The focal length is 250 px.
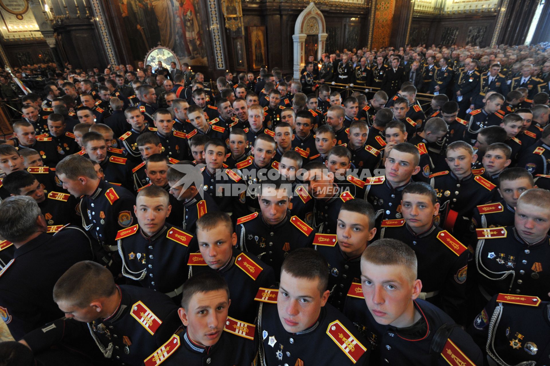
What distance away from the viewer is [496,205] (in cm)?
293

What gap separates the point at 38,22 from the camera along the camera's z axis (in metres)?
19.2

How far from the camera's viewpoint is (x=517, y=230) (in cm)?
237

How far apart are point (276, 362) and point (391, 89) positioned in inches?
479

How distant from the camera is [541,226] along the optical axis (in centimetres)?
221

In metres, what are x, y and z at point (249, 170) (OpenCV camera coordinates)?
(-0.44, -0.22, 4.22)

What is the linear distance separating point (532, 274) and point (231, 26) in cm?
1417

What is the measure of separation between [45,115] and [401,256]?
31.0 ft

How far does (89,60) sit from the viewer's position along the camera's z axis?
14141mm

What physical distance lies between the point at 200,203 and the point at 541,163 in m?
5.38

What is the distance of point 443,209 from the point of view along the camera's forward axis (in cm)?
352

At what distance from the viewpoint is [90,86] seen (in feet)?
29.0

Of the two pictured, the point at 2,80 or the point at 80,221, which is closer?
the point at 80,221

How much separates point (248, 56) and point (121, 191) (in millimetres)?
12790

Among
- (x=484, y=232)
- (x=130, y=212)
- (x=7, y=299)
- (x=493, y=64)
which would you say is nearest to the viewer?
(x=7, y=299)

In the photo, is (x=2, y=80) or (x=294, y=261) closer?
(x=294, y=261)

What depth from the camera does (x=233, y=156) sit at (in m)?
4.68

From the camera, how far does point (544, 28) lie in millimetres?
19500

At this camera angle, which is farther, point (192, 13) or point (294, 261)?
point (192, 13)

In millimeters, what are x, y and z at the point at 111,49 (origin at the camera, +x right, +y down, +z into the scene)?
(-9044, -7378, 13773)

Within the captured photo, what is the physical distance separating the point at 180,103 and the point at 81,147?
237 centimetres

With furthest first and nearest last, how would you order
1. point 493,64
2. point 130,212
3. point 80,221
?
point 493,64 > point 80,221 > point 130,212

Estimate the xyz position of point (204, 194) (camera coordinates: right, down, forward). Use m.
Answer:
(-0.99, 0.16, 3.51)
